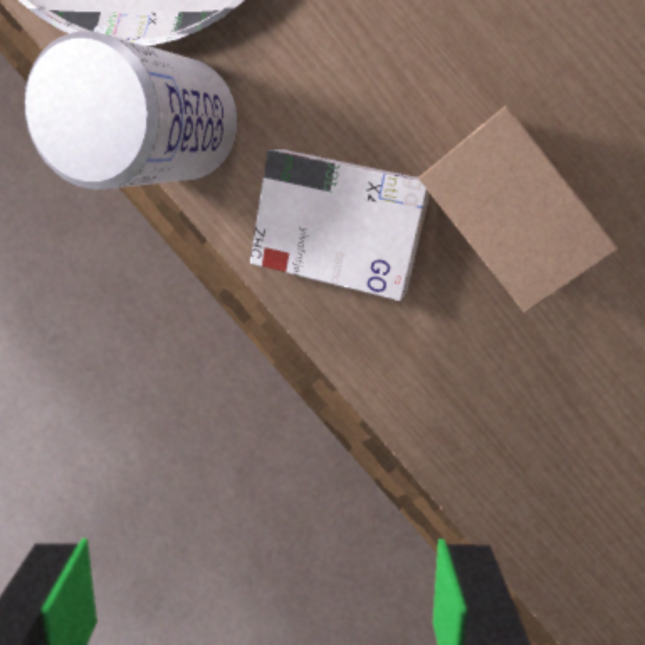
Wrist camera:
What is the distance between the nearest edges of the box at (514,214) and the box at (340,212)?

0.7 cm

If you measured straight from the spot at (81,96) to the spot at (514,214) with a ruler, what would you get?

21.0 cm

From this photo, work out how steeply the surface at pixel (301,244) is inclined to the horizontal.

0 degrees

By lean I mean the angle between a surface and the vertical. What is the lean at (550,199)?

90 degrees

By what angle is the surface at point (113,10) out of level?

22 degrees

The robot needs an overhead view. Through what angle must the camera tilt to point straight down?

21 degrees

